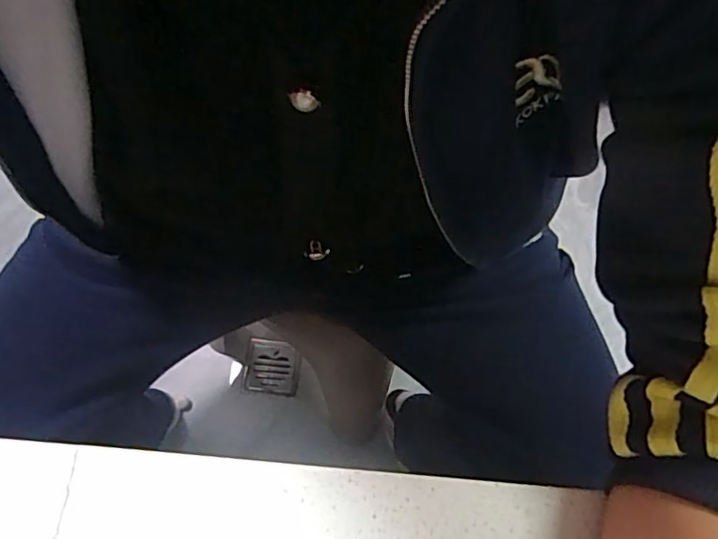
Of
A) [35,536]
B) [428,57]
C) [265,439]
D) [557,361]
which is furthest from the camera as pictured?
[265,439]

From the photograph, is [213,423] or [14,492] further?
[213,423]

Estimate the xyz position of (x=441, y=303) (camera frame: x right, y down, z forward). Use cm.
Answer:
(8.0, 3.3, 56.0)

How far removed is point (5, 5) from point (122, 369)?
436 mm

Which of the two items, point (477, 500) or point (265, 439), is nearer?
point (477, 500)

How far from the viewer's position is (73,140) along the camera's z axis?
0.793 feet

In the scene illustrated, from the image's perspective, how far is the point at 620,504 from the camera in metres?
0.23

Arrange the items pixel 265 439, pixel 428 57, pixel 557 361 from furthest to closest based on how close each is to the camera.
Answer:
pixel 265 439
pixel 557 361
pixel 428 57

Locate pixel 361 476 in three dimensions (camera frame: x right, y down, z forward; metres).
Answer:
(0.001, 0.090, 0.251)

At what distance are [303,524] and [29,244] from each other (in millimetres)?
439

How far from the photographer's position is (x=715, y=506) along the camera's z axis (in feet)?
0.64

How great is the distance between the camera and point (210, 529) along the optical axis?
245mm

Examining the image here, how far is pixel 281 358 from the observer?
1070 millimetres

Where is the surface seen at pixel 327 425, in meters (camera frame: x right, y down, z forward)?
(-0.056, 0.277, 1.022)

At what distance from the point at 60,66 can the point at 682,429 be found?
26.6 centimetres

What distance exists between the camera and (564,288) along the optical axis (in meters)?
0.55

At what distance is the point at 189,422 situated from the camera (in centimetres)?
100.7

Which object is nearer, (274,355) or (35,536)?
(35,536)

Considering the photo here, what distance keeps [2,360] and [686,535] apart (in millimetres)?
528

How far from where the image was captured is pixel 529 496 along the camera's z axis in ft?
0.82

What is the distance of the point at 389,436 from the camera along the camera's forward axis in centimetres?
101.1

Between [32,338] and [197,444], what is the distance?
0.53 meters

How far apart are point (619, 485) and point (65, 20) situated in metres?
0.27
